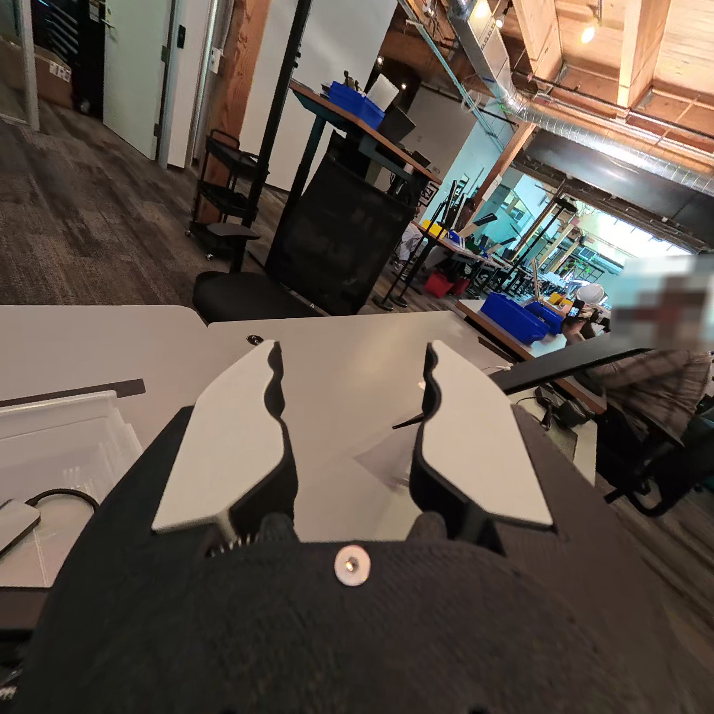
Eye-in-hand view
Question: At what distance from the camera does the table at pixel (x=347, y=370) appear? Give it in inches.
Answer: 26.1 inches

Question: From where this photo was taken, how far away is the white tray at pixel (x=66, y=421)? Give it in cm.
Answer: 22.3 centimetres

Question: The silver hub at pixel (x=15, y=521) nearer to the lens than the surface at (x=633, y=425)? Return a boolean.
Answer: True

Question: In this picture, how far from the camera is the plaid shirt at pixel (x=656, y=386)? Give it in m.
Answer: 1.323 metres

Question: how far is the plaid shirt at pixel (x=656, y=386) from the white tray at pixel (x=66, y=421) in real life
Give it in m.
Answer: 1.896 metres

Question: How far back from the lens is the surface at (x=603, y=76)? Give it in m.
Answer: 4.139 metres

